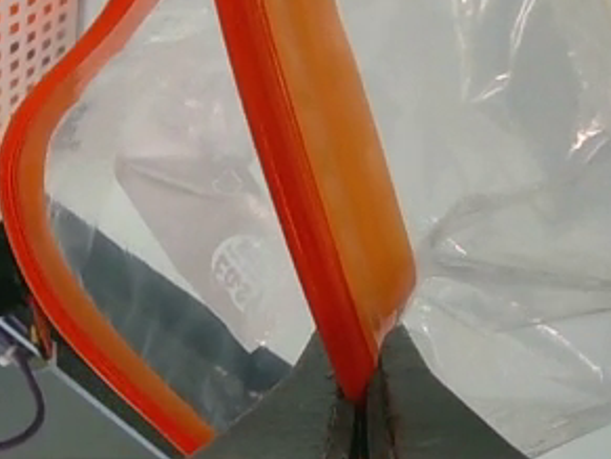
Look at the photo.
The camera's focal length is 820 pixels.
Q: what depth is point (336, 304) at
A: 11.2 centimeters
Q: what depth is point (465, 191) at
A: 35.4 centimeters
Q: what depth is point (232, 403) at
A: 52.0 centimeters
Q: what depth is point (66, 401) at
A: 68.5 centimeters
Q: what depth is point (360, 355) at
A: 11.0 centimeters
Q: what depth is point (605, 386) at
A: 35.7 centimeters
